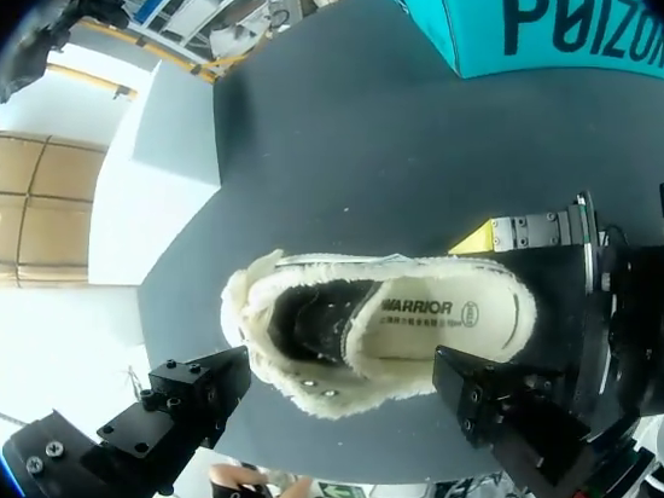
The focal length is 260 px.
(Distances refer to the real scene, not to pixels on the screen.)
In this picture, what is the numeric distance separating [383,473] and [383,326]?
0.545 feet

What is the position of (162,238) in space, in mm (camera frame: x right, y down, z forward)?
(-283, -20, 358)

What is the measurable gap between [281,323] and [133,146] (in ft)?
0.867

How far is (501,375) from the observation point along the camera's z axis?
2.46 inches

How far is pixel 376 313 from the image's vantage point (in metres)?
0.180

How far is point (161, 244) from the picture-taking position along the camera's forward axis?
37.2cm

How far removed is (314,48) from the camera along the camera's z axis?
11.02 inches

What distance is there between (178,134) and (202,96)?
0.160m

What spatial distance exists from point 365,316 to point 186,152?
31.7cm

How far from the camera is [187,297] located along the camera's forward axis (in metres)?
0.336

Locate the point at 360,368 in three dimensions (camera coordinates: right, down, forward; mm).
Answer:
(15, 65, 129)

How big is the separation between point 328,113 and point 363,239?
149 millimetres

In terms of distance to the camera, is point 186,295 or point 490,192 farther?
point 186,295

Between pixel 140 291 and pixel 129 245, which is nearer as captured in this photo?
pixel 129 245

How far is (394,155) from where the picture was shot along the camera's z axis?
21.2 cm

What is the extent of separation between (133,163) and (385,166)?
270 mm

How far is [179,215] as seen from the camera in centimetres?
33.1

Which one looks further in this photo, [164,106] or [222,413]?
[164,106]

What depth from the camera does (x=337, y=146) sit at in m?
0.241

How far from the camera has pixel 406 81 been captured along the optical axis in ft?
0.700

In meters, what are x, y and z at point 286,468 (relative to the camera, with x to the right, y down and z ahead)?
(-0.060, 0.274, 0.229)

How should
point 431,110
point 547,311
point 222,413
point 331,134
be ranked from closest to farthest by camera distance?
point 222,413 < point 547,311 < point 431,110 < point 331,134

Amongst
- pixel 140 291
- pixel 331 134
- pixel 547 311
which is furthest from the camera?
pixel 140 291
